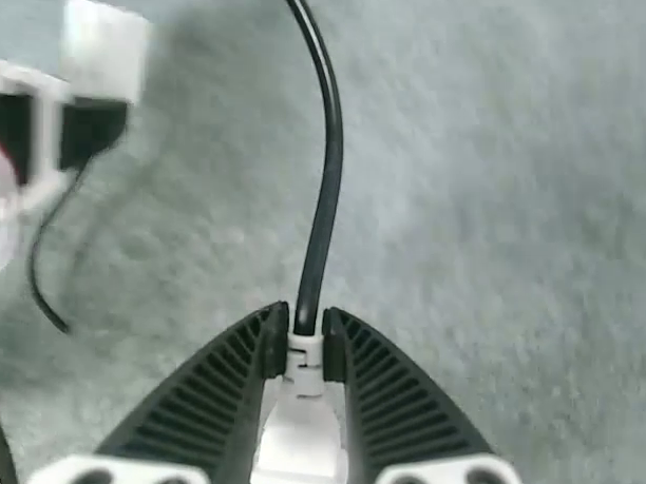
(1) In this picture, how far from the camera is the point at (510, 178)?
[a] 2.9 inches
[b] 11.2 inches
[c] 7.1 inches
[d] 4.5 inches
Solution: b
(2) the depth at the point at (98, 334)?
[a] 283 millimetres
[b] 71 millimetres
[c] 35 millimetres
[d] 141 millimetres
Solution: a
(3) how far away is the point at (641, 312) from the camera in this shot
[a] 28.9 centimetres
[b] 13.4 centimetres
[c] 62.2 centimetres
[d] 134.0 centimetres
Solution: a
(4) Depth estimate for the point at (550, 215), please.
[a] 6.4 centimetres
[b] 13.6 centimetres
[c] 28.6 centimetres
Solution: c
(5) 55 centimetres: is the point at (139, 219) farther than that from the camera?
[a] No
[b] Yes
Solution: a
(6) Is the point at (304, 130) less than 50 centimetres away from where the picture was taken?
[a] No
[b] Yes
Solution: b
